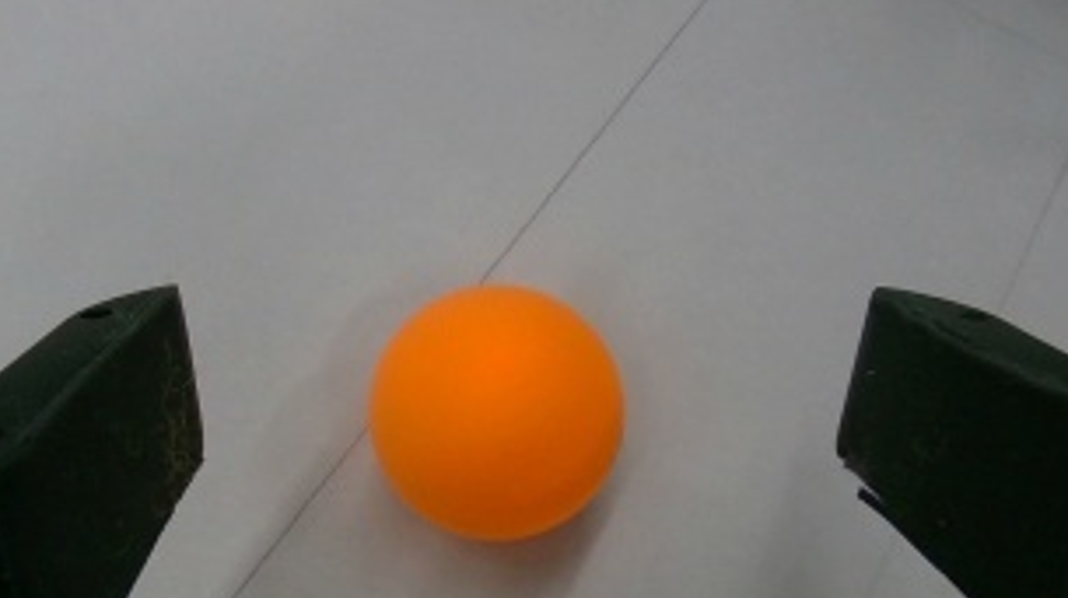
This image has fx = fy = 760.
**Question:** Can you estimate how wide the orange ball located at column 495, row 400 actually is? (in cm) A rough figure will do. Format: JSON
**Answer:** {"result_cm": 4}

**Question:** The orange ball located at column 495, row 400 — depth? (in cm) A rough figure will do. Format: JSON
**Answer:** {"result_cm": 10}

